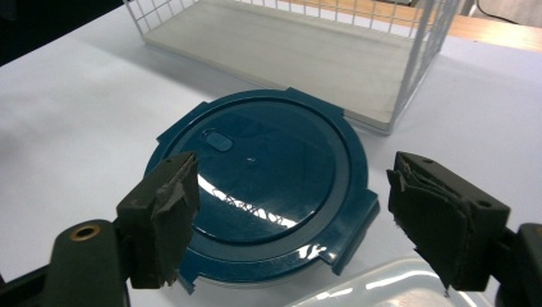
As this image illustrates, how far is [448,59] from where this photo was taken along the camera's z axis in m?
0.330

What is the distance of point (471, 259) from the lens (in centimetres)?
6.6

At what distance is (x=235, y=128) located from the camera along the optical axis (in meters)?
0.203

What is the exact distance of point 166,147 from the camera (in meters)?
0.199

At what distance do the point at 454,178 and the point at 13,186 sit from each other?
1.268ft

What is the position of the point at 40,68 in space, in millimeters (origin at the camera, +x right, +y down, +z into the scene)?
(-361, -133, 433)

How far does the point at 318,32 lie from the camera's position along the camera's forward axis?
1.227 ft

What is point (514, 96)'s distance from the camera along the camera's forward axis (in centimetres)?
28.3

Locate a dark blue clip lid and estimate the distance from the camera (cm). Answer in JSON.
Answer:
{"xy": [262, 195], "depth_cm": 16.8}

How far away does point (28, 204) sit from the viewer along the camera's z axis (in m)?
0.274

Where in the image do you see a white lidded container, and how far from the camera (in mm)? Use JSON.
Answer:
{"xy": [364, 288], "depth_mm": 194}

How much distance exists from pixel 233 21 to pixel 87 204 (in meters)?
0.319

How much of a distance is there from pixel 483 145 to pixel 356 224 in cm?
18.7

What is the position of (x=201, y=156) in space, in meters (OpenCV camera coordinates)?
(-0.048, 0.002, 0.192)

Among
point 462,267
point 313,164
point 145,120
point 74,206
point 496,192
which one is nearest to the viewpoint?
point 462,267

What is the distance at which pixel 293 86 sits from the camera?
312 millimetres

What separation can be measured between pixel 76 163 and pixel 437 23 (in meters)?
0.394

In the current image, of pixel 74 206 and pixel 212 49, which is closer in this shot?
pixel 74 206

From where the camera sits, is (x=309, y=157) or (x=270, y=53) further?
(x=270, y=53)
